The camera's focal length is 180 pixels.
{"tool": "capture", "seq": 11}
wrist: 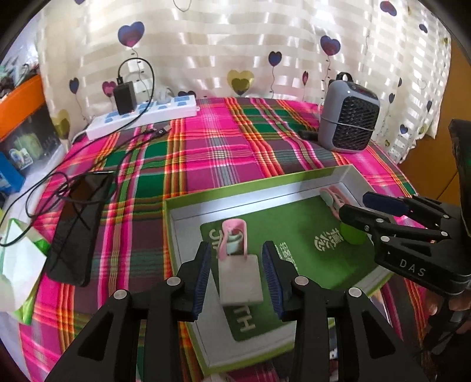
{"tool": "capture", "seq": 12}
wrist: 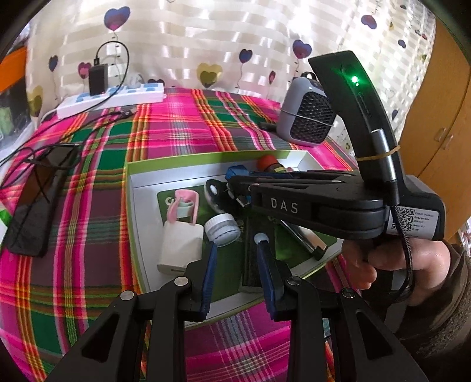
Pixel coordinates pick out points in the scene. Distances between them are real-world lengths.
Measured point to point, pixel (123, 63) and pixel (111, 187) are 14.1 in apart.
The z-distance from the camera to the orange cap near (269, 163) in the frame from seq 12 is 8.2 in.
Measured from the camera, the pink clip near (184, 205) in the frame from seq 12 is 5.4 in away.
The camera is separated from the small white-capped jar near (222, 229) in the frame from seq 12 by 5.7 in.
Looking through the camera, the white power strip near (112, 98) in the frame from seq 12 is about 10.1 in away.
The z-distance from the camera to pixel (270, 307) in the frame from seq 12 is 2.7 in.
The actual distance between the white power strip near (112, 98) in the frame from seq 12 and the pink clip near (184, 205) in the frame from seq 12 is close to 12.4 in.
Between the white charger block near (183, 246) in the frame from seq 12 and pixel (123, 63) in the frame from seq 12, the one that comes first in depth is the white charger block near (183, 246) in the frame from seq 12.
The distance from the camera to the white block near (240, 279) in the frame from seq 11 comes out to 5.0 in.
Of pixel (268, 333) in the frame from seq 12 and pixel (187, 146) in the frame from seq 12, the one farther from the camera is pixel (187, 146) in the frame from seq 12.
